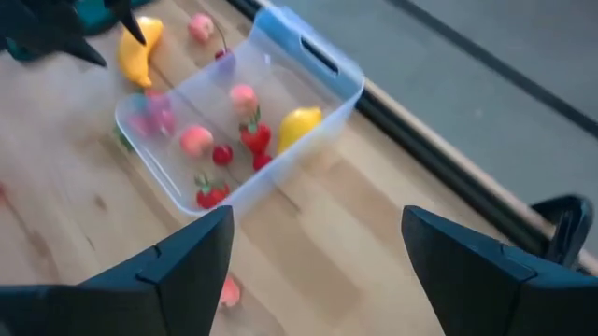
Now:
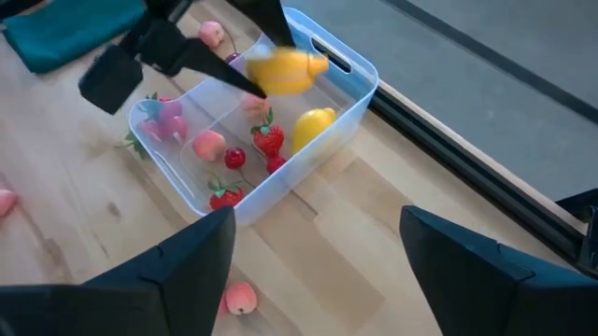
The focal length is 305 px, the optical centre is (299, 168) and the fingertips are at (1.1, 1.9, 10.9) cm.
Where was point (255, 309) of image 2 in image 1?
[238, 303]
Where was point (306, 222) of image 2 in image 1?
[291, 220]
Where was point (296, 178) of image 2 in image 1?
[282, 177]
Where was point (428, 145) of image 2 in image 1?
[411, 146]
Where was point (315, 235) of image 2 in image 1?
[299, 233]
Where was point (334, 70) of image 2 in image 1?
[323, 70]
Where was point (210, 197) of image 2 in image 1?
[196, 193]
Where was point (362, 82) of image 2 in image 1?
[348, 84]
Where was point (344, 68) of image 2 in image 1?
[332, 69]
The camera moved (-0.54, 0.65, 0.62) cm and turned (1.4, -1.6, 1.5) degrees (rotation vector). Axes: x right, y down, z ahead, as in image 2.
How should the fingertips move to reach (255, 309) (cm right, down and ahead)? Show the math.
In image 1: (238, 303)
Lens distortion: small
Without the rotation = (238, 303) rotated by (-1.4, 1.6, -1.5) degrees = (250, 313)
Shift in x = 250 - 255 = -5 px, too small to triangulate
Depth ≈ 27.0 cm
Right of the camera = (x - centre x) · depth / focal length = (255 - 299) · 27.0 / 305 = -3.9 cm
Down from the camera = (y - centre y) · depth / focal length = (309 - 168) · 27.0 / 305 = 12.5 cm
Offset = (right, down, depth) - fingertips = (-3.9, 12.5, 27.0) - (1.1, 1.9, 10.9) = (-5.0, 10.6, 16.1) cm
Would the fingertips close on that exact spot? no
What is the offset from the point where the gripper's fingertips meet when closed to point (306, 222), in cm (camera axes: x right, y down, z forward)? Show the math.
In image 1: (291, 220)
Lens distortion: small
Without the rotation = (291, 220) rotated by (-1.4, 1.6, -1.5) degrees = (301, 228)
Shift in y = 228 - 222 = 6 px, too small to triangulate
Depth ≈ 29.8 cm
Right of the camera = (x - centre x) · depth / focal length = (306 - 299) · 29.8 / 305 = 0.7 cm
Down from the camera = (y - centre y) · depth / focal length = (222 - 168) · 29.8 / 305 = 5.3 cm
Offset = (right, down, depth) - fingertips = (0.7, 5.3, 29.8) - (1.1, 1.9, 10.9) = (-0.4, 3.4, 18.9) cm
Would the fingertips close on that exact spot? no
